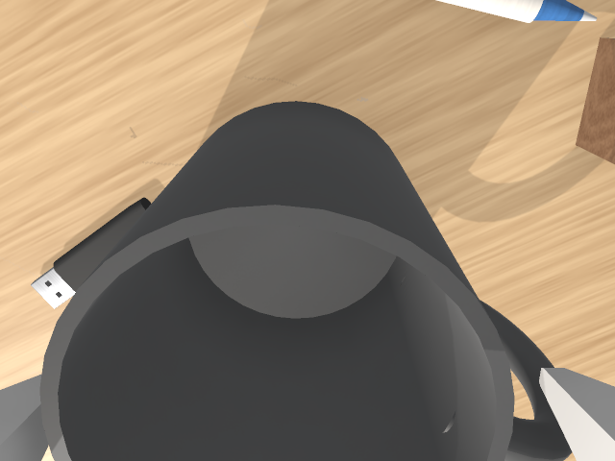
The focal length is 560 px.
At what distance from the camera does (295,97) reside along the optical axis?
0.181m

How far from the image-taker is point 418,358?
0.145 metres

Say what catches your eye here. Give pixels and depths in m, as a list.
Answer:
- plug (86, 256): 0.194 m
- mug (289, 318): 0.205 m

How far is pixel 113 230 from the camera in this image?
19.0cm

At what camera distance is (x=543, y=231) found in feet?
0.646

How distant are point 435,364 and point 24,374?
16.7cm

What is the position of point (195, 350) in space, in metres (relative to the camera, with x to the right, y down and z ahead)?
(-0.032, 0.035, 0.163)

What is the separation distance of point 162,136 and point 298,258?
0.202 ft

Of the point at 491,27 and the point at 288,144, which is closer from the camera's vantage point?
the point at 288,144

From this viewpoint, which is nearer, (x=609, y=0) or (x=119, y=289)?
(x=119, y=289)

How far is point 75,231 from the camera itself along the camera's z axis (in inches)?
7.82

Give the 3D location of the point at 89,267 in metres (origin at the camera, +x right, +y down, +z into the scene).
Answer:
(-0.075, 0.013, 0.195)

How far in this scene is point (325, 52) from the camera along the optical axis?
17.6 cm

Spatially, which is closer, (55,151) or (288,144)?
(288,144)

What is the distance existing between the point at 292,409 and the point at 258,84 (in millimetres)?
100

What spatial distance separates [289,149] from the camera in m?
0.116

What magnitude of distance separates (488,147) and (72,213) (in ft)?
0.471

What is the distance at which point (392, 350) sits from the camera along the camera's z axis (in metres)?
0.161
